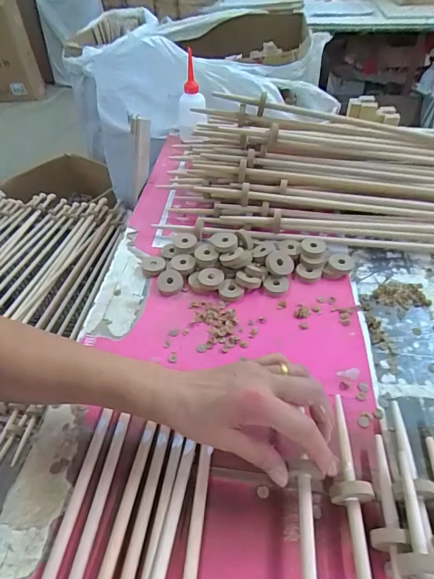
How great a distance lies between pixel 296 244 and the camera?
1.789 ft

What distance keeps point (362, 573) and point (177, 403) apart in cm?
19.7

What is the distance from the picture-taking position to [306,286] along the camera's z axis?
512 mm

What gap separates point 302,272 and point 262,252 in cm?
6.2

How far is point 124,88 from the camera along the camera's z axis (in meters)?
0.890

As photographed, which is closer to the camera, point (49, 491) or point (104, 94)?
point (49, 491)

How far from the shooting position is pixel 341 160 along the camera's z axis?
1.908 feet

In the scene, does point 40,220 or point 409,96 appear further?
point 409,96

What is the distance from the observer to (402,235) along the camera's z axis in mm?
555

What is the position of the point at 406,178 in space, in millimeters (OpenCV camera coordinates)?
(283, -165, 562)

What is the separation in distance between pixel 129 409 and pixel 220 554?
139 millimetres

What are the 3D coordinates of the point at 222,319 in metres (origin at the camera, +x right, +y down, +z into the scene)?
(0.007, 0.038, 0.474)

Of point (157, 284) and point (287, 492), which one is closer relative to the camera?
point (287, 492)

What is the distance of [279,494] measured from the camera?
1.112 ft

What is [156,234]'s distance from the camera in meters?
0.592

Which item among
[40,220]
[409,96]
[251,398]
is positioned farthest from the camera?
[409,96]

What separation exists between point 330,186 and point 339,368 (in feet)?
0.961

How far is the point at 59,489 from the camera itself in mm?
344

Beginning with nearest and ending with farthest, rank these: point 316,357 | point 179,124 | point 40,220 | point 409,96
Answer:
point 316,357 < point 179,124 < point 40,220 < point 409,96

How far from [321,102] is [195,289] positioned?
22.03 inches

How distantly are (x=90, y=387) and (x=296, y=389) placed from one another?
0.175 m

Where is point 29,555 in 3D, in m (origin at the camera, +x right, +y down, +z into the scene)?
(-0.154, 0.218, 0.308)

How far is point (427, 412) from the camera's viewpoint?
39.1cm
